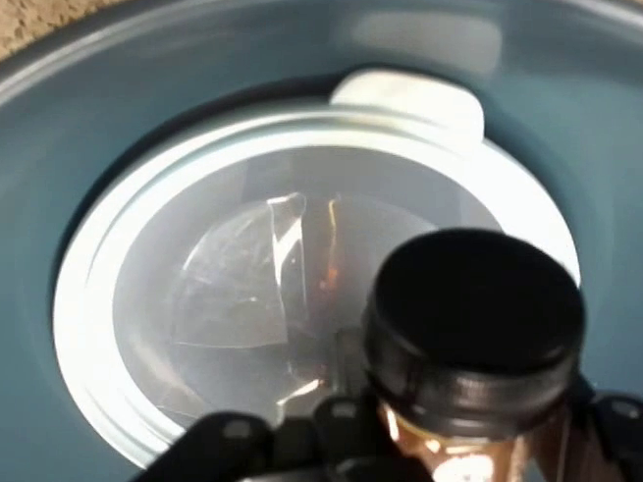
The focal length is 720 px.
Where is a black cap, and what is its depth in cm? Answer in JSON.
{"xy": [472, 340], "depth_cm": 12.8}
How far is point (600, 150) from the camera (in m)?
0.199
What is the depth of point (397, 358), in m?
0.129
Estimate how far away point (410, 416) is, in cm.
13.2
